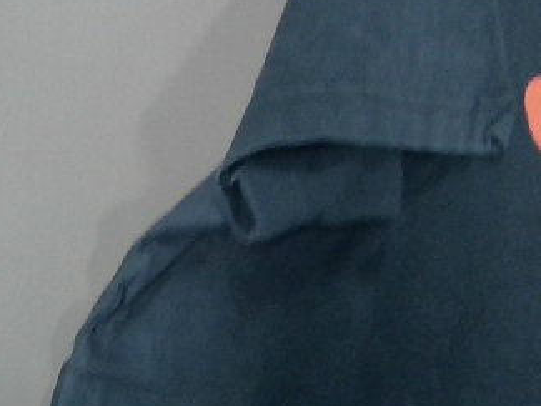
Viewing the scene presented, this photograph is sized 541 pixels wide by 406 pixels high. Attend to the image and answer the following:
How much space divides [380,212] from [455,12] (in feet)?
0.315

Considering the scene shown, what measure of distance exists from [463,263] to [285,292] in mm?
79

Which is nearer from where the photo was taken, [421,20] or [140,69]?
[140,69]

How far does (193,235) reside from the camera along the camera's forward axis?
273 millimetres

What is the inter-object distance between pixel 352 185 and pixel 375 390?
0.255 feet

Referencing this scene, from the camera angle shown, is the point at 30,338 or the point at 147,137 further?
the point at 147,137

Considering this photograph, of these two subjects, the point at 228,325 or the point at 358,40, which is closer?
the point at 228,325

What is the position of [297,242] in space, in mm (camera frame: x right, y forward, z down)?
(10, 289, 15)

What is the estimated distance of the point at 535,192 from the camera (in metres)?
0.336

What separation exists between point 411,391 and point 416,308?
0.032 metres

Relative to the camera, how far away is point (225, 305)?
274 mm

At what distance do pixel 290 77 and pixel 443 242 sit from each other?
91 mm

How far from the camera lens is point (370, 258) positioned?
301 mm

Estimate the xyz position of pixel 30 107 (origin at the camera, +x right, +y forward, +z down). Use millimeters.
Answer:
(-89, 286, -36)

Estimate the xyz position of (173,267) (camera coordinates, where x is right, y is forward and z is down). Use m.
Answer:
(-0.034, 0.271, 0.023)

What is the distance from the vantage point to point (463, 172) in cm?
32.4

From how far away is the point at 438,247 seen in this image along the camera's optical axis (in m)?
0.313

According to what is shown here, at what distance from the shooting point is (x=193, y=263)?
274 mm

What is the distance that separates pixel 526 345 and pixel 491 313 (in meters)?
0.020

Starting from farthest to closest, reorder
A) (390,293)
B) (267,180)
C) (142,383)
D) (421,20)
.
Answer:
(421,20), (390,293), (267,180), (142,383)

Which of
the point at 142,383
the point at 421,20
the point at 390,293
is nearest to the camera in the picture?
the point at 142,383

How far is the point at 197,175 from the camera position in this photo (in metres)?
0.302

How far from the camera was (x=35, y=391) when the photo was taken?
0.264 metres
